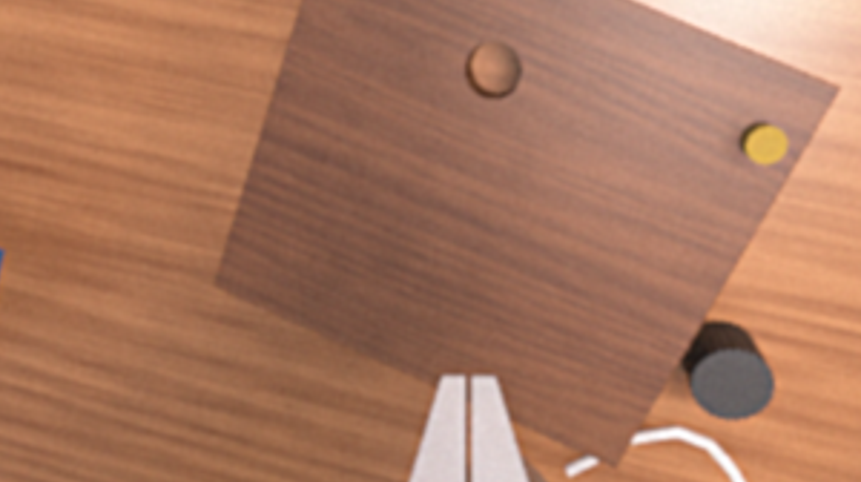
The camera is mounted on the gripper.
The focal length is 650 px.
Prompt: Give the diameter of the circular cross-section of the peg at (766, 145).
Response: About 1 cm.

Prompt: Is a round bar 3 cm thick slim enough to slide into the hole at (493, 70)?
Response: Nope.

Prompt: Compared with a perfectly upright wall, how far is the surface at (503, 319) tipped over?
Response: About 90°.

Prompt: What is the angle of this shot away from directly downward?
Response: About 23°.

